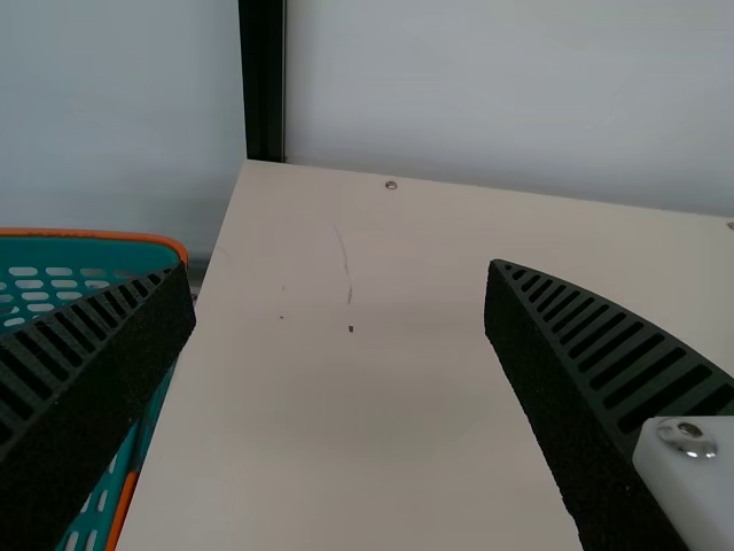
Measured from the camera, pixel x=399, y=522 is 27.9 cm away.
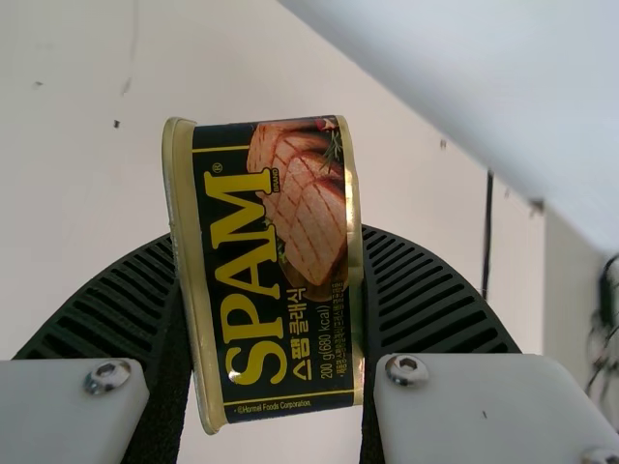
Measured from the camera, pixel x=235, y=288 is 9.5 cm away.
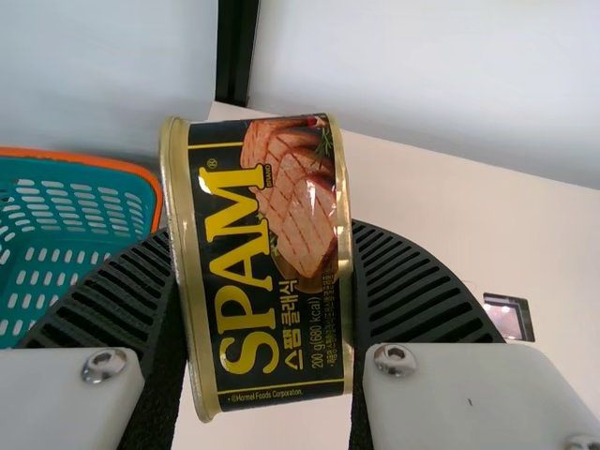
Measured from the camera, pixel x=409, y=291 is 9.1 cm away.
